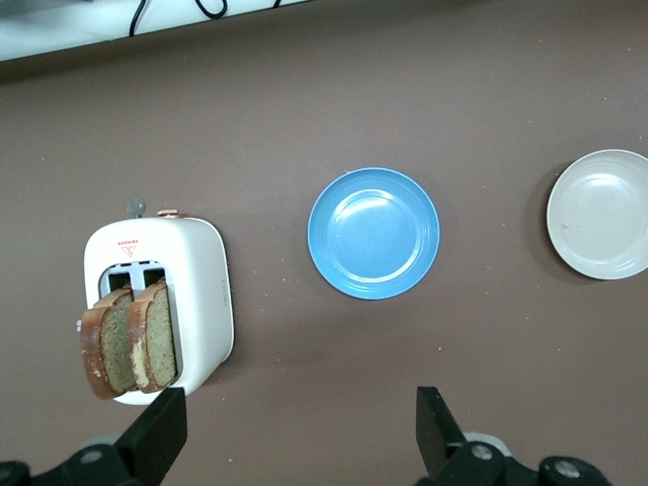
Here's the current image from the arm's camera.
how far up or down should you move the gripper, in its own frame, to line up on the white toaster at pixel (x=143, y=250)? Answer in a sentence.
In the end effector frame, the vertical misalignment between the approach axis and the white toaster at pixel (x=143, y=250) is 33 mm up.

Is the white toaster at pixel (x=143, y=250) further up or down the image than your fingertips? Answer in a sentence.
The white toaster at pixel (x=143, y=250) is further up in the image.

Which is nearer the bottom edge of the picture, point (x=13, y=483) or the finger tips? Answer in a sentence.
Point (x=13, y=483) is closer to the bottom edge than the finger tips.

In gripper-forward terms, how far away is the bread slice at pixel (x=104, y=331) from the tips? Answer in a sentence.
Measured along the approach axis, the fingertips are short of the bread slice at pixel (x=104, y=331) by 227 mm.

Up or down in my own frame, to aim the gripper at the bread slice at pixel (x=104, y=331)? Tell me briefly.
It's down in the gripper's frame.

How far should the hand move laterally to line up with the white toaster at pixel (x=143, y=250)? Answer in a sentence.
The lateral move that lines the hand up with the white toaster at pixel (x=143, y=250) is 203 mm to the left.

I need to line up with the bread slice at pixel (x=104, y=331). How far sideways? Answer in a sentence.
I need to move sideways to line up with the bread slice at pixel (x=104, y=331), and the move is 216 mm to the left.

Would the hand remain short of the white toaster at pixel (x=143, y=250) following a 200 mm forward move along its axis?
Yes.

